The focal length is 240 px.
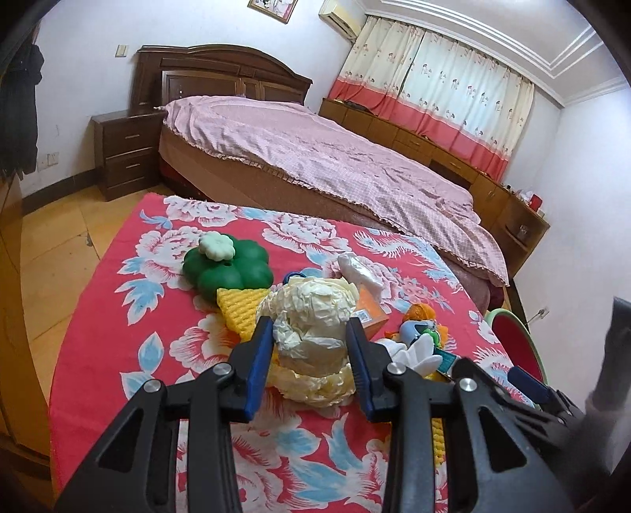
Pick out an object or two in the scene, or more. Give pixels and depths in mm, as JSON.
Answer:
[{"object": "crumpled cream paper wad", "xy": [311, 315], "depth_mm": 114}, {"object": "red floral tablecloth", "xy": [130, 339], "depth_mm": 155}, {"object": "green toy", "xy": [228, 268], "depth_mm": 221}]

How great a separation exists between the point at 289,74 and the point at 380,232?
8.253ft

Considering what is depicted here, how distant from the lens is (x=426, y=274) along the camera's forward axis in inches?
15.13

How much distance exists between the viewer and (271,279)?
9.61 inches

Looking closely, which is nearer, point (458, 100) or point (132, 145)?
point (132, 145)

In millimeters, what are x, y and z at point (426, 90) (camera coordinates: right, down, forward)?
(1513, -2271, 2373)

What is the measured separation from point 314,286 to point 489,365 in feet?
1.03

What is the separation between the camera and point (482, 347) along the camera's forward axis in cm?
27.8

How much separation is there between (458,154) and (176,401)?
136.13 inches

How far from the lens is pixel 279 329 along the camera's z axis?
11.3 centimetres

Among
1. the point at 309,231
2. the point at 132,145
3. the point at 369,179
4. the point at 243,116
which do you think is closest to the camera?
the point at 309,231

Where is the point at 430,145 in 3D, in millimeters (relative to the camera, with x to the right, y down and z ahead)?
(1452, -1419, 2476)

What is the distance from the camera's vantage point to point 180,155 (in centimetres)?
107.9

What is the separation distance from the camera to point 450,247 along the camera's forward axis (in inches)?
27.58

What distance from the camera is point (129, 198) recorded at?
1139mm

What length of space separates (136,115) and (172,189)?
551 mm

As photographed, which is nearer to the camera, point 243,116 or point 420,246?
point 420,246

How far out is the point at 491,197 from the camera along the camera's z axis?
7.055 ft
